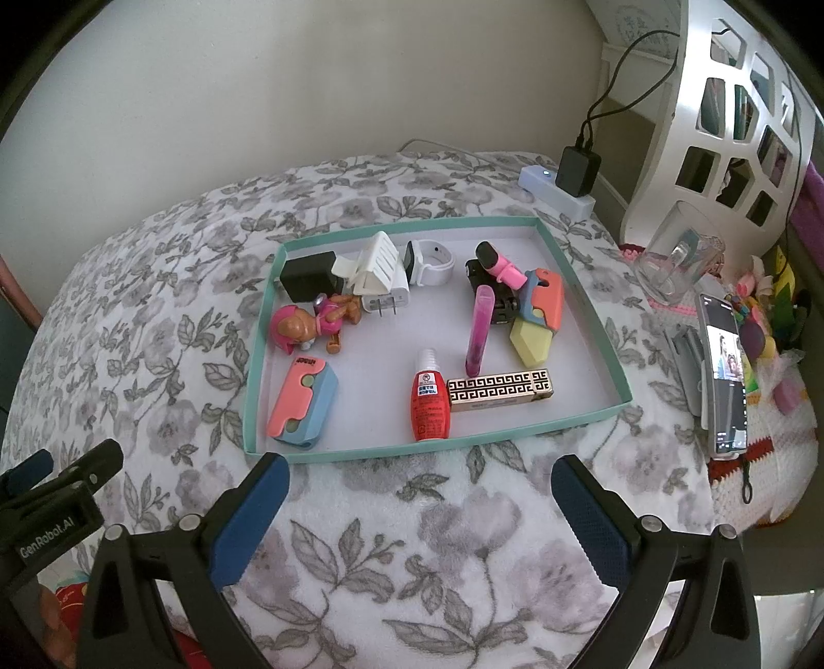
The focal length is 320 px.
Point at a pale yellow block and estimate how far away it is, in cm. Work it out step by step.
Pixel: (530, 340)
Edges: (509, 337), (548, 352)
Apparent span = sqrt((548 - 509)^2 + (352 - 337)^2) = 42 px
Actual span: about 3.4 cm
Depth = focal length * actual span / apparent span = 320 * 3.4 / 42 = 25.9 cm
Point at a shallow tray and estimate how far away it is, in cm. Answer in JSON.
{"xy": [367, 423], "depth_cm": 23.4}
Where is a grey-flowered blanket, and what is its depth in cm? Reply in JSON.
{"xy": [450, 558], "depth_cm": 18.3}
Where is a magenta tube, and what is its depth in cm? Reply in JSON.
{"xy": [484, 296], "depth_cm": 18.4}
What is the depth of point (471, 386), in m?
0.230
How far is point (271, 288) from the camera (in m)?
0.283
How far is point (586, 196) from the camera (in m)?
0.351
